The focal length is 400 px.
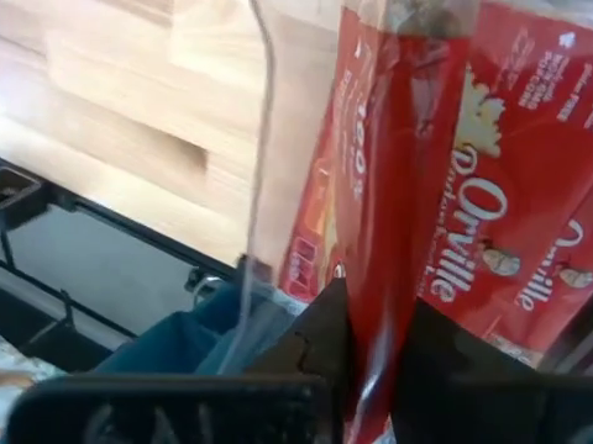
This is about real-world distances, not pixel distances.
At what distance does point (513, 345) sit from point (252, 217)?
0.18 metres

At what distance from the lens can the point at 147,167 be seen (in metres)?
0.30

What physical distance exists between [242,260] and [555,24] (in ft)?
0.78

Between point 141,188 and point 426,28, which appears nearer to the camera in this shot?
point 426,28

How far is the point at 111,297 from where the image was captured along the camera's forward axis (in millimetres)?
2026

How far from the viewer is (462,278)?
19.5 centimetres

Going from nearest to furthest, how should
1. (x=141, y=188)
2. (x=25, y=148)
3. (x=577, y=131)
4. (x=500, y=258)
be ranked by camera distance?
(x=577, y=131) → (x=500, y=258) → (x=141, y=188) → (x=25, y=148)

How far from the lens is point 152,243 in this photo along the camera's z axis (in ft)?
1.13

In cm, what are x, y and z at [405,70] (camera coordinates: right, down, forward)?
(1.8, -2.4, 6.4)

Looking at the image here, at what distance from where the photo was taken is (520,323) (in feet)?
0.64

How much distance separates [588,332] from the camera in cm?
20.7

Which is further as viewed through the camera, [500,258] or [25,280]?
[25,280]

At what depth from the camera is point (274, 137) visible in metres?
0.24

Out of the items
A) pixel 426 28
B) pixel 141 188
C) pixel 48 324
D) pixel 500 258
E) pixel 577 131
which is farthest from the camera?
pixel 48 324

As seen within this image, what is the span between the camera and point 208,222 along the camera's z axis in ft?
1.00

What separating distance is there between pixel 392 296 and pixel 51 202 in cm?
37.1

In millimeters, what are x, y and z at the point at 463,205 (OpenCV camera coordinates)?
(77, -8, 180)

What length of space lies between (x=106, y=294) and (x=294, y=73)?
208.9 centimetres

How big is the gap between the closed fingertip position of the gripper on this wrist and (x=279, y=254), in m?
0.18

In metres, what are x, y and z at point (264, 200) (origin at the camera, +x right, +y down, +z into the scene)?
(-0.021, -0.014, 0.271)

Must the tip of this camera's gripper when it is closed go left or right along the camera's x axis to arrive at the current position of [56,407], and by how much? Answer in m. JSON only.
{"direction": "left", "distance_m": 0.038}

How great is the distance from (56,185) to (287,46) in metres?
0.26

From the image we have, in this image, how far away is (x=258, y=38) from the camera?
219 mm

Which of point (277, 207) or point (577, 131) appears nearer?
point (577, 131)

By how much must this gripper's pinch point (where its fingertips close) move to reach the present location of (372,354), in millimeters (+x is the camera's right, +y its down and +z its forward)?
(-2, 6, -33)

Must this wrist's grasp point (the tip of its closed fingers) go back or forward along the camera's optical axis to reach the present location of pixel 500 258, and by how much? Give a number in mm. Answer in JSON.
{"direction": "forward", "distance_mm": 75}

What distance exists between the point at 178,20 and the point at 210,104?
0.159 ft
